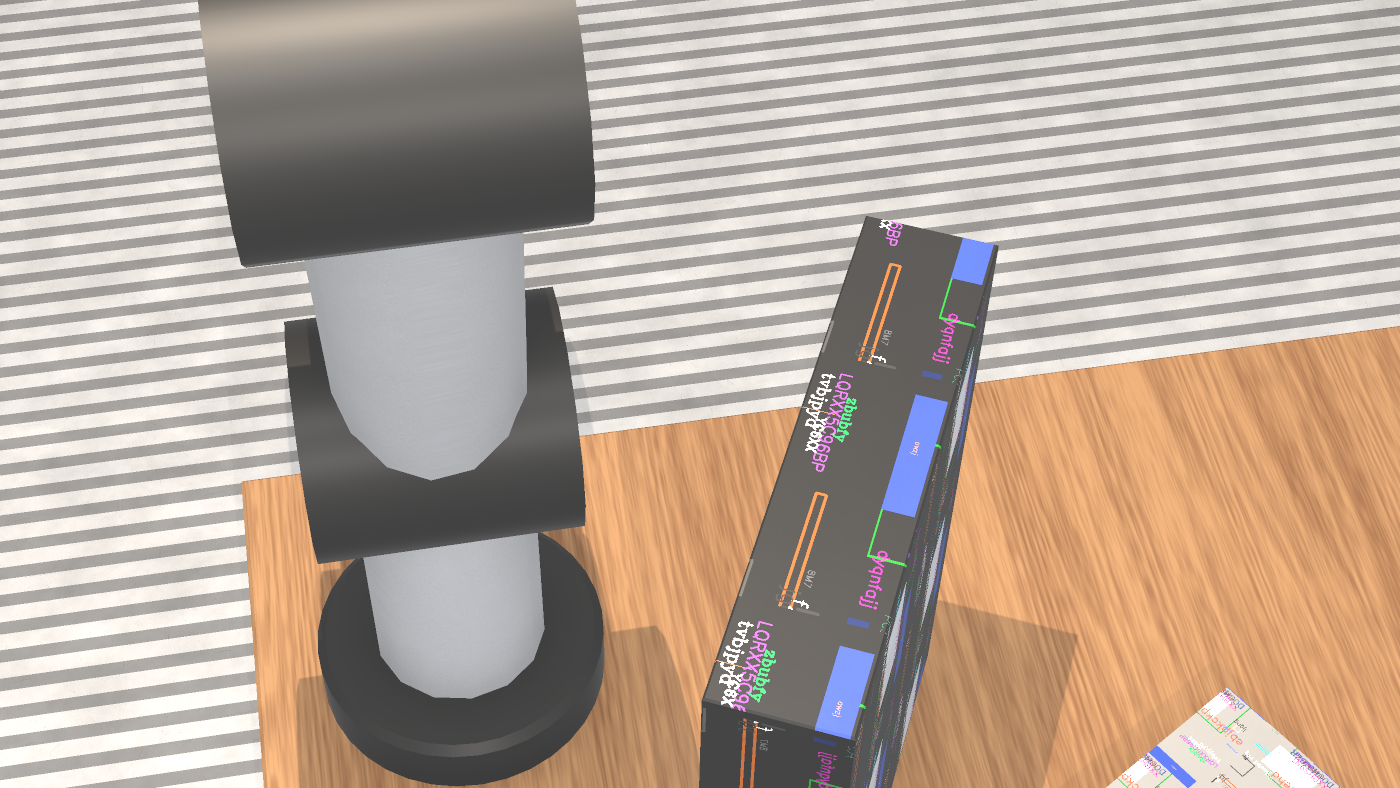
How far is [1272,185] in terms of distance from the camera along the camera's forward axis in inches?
91.14

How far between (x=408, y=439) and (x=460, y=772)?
233mm

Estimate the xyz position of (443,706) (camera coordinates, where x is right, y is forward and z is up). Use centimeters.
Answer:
(-11.6, 106.2, -14.2)

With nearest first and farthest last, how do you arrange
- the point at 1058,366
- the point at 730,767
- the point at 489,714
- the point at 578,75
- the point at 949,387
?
1. the point at 578,75
2. the point at 730,767
3. the point at 949,387
4. the point at 489,714
5. the point at 1058,366

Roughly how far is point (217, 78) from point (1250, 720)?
611mm

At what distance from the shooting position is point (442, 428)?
34.61 inches

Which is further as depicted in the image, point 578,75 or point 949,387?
point 949,387

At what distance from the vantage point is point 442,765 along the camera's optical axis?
1.057m

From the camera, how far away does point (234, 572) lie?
201.6 centimetres

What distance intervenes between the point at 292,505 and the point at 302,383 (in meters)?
0.268

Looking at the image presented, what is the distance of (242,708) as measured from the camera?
193.3cm

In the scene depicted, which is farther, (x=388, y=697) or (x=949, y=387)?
(x=388, y=697)

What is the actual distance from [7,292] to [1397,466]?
4.703ft

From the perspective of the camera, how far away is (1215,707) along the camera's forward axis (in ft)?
3.550

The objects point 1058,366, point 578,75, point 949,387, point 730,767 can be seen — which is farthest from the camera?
point 1058,366

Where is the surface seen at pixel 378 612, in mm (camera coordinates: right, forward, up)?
(-143, 1040, -97)

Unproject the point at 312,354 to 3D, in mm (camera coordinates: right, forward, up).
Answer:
(-153, 924, 16)

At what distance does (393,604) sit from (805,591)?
0.282 m

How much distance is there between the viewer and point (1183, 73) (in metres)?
2.411

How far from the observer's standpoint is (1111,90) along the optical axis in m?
2.394

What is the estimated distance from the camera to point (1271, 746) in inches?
42.11

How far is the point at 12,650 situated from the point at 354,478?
1.153m

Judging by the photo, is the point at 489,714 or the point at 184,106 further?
the point at 184,106
